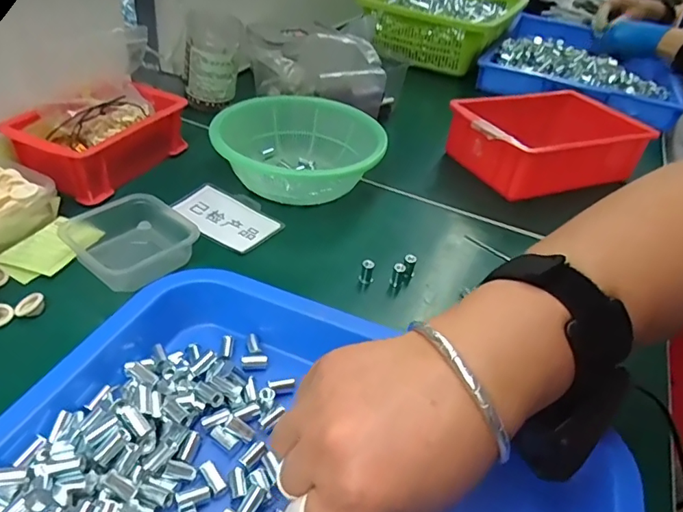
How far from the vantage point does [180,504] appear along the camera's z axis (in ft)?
0.805

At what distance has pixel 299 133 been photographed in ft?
1.847

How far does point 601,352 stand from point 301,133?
0.414 meters

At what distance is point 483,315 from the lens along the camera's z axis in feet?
0.735

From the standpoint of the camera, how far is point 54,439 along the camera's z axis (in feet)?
0.811

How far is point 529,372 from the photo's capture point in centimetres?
21.0

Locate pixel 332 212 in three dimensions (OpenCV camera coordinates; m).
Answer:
(-0.008, -0.041, 0.481)

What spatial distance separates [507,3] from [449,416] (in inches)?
41.50

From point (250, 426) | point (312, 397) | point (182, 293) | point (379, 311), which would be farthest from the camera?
point (379, 311)

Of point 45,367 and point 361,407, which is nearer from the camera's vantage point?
point 361,407

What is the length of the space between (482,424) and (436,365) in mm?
28

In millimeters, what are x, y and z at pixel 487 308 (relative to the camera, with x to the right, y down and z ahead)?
(64, 23, 226)

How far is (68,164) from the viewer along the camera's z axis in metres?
0.419

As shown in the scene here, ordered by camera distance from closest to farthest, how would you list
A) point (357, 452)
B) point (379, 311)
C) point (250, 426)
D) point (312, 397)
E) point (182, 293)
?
1. point (357, 452)
2. point (312, 397)
3. point (250, 426)
4. point (182, 293)
5. point (379, 311)

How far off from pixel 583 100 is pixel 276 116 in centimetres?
38.6

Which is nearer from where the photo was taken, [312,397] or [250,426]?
[312,397]

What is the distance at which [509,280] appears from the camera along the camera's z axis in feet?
0.763

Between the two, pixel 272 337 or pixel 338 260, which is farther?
pixel 338 260

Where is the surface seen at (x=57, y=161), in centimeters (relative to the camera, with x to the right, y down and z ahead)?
(-23.8, -7.9, 42.2)

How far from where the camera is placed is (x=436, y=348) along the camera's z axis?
0.692 feet

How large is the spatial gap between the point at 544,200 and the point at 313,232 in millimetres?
268

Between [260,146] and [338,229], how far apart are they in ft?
0.483

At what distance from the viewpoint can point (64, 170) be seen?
427mm
